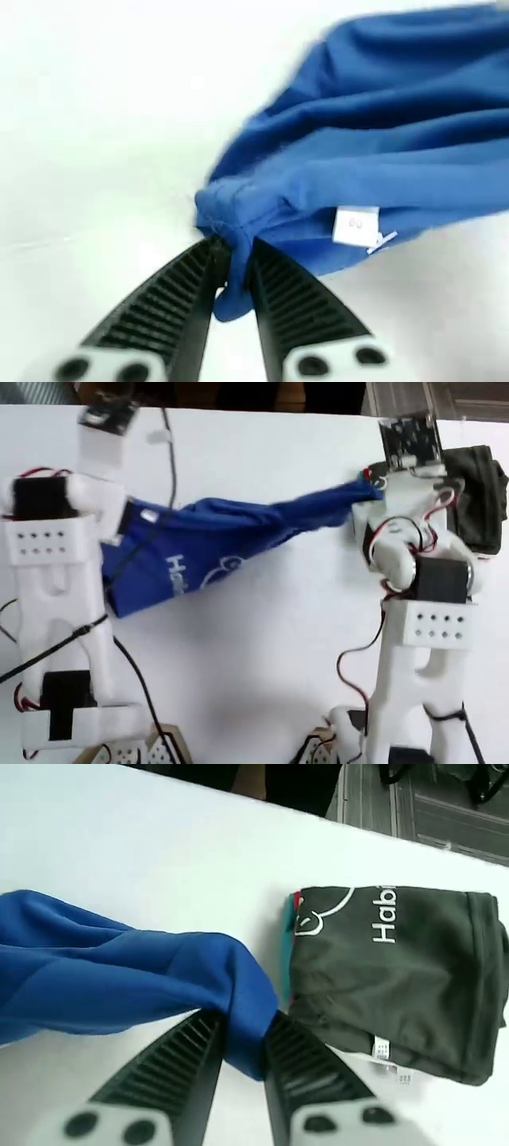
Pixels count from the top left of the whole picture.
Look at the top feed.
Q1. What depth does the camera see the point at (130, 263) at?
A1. About 0.315 meters

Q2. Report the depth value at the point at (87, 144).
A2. About 0.321 meters

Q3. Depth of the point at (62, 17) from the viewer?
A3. About 0.322 meters

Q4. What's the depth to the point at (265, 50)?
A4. About 0.297 meters

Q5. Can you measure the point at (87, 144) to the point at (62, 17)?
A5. About 0.117 meters

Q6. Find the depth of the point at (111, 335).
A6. About 0.082 meters

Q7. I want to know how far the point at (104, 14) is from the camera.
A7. About 0.317 meters

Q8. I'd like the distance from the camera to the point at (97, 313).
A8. About 0.320 meters

